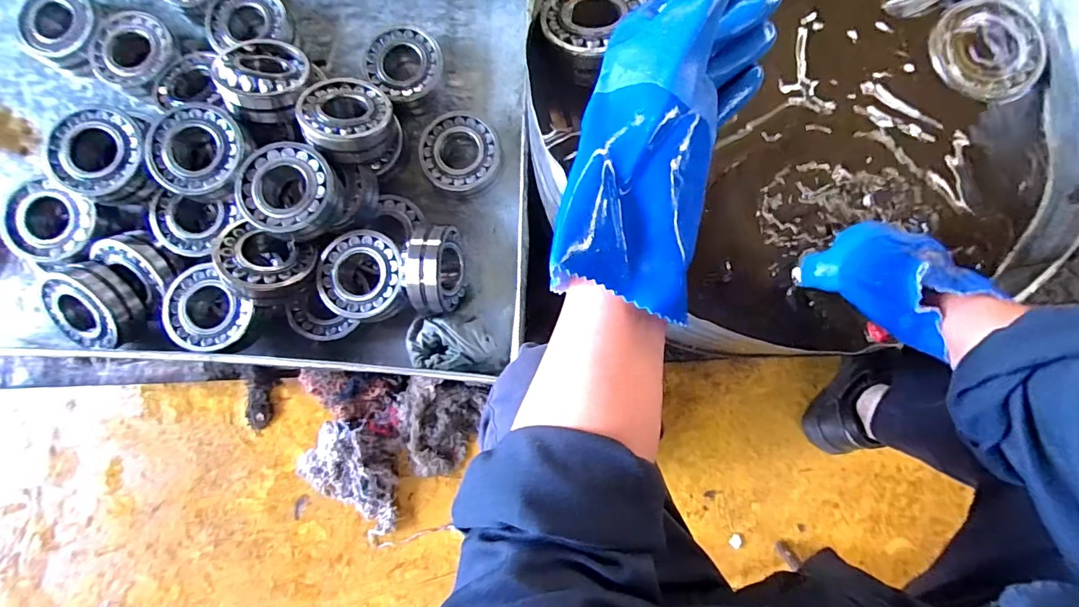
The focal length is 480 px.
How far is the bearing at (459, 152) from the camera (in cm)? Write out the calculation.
Edge pixels: (417, 152), (500, 152)
Real span: about 11.8 cm
Span in pixels = 500 - 417 = 83 px
Depth = focal length * real span / span in pixels = 480 * 11.8 / 83 = 68.2 cm
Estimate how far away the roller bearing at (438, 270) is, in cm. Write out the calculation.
Edge pixels: (434, 225), (434, 315)
Real span: about 11.8 cm
Span in pixels = 315 - 225 = 90 px
Depth = focal length * real span / span in pixels = 480 * 11.8 / 90 = 62.9 cm
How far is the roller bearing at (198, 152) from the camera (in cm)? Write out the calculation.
Edge pixels: (144, 150), (251, 150)
Real span: about 12.8 cm
Span in pixels = 251 - 144 = 107 px
Depth = focal length * real span / span in pixels = 480 * 12.8 / 107 = 57.4 cm
